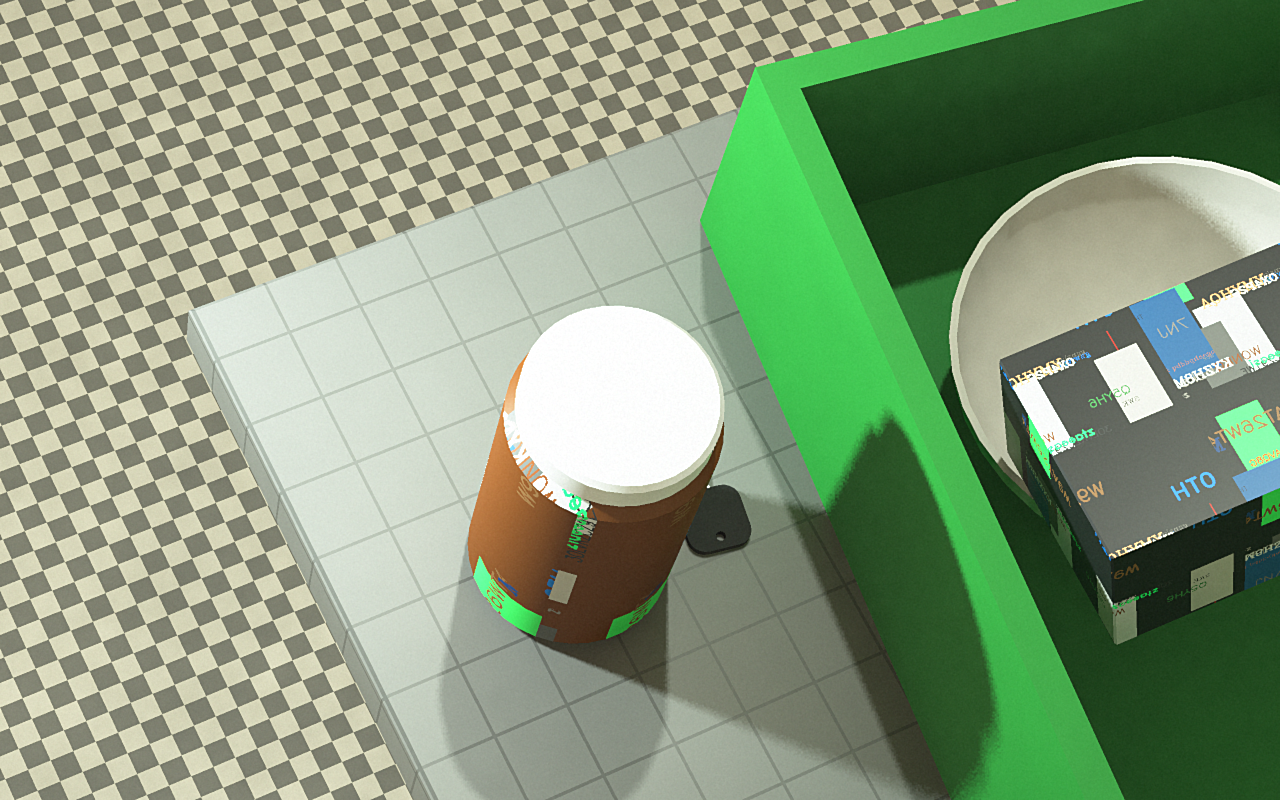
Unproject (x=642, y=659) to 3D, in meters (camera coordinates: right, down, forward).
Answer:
(0.001, 0.100, 1.215)

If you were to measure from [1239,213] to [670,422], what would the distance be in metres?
0.31

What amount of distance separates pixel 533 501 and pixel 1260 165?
1.356 ft

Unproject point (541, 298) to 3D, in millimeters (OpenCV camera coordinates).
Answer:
(-40, -41, 1276)

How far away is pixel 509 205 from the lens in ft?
4.24

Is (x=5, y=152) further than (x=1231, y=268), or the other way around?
(x=5, y=152)

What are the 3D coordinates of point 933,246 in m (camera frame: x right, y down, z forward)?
(0.122, -0.064, 1.313)

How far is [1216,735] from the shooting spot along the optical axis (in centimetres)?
123.6

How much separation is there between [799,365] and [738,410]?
0.04 meters

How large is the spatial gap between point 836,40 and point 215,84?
1.565 feet

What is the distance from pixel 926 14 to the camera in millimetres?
2447

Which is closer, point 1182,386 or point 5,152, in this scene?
point 1182,386

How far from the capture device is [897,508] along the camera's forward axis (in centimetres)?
118.1

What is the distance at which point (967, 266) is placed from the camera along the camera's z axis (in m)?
1.25

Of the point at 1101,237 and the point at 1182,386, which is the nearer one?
the point at 1182,386

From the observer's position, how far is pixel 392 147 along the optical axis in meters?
2.32

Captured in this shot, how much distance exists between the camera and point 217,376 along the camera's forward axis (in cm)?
124.7

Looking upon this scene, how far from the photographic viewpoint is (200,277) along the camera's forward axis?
7.375ft

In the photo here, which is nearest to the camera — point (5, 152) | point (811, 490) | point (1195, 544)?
point (1195, 544)

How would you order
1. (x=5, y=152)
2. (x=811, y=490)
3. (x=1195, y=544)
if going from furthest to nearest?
(x=5, y=152)
(x=811, y=490)
(x=1195, y=544)

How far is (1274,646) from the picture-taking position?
1.26 meters

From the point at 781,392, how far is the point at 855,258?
113 mm

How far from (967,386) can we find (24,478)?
1.07 metres
